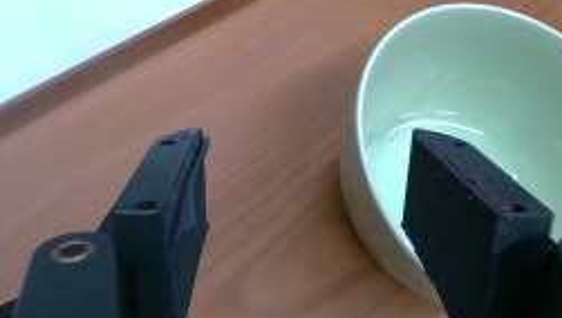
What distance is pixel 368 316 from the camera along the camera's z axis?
0.205 metres

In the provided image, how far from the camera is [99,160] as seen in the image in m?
0.201

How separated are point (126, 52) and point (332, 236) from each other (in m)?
0.123

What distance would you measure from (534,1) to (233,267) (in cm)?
24.3

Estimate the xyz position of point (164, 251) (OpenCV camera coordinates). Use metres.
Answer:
(-0.018, 0.014, 0.075)

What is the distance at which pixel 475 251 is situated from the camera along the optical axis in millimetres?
81

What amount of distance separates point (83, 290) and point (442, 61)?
0.188m

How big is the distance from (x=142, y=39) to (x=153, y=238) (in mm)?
162

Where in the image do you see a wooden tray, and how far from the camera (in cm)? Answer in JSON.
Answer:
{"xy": [66, 157], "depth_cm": 19.8}

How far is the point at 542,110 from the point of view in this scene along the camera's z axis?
0.712ft

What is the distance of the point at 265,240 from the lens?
20.6 centimetres

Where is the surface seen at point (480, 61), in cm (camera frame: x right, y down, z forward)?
(8.6, -4.2, 21.3)

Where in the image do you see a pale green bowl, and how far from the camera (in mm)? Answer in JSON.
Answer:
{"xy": [513, 101], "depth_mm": 222}

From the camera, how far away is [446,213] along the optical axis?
90mm

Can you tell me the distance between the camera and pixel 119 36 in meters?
0.226

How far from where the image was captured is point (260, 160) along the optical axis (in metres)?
0.218

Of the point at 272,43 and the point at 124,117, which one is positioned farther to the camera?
the point at 272,43

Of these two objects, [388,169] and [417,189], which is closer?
[417,189]

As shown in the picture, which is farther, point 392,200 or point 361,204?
point 392,200
